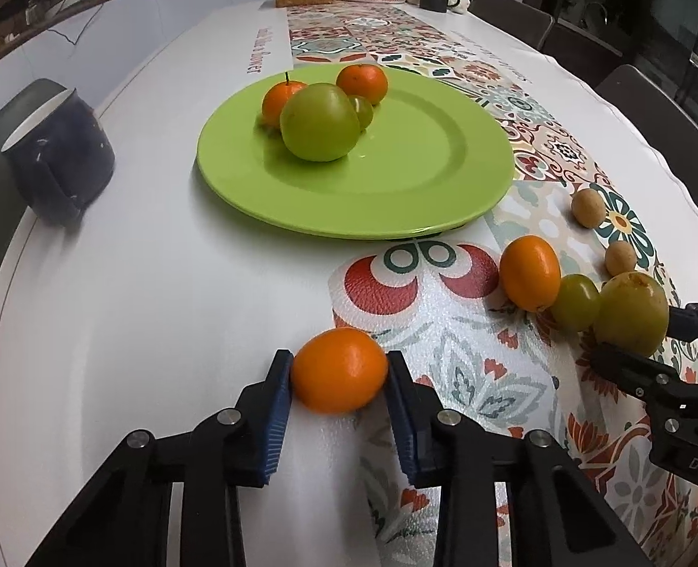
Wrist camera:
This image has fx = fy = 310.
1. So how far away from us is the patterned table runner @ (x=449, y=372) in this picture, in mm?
128 mm
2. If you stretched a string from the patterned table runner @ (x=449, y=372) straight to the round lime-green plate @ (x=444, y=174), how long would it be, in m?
0.120 m
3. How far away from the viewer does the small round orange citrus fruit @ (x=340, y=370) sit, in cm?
10.0 cm
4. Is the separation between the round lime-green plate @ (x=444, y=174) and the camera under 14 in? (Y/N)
Y
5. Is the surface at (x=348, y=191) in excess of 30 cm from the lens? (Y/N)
N
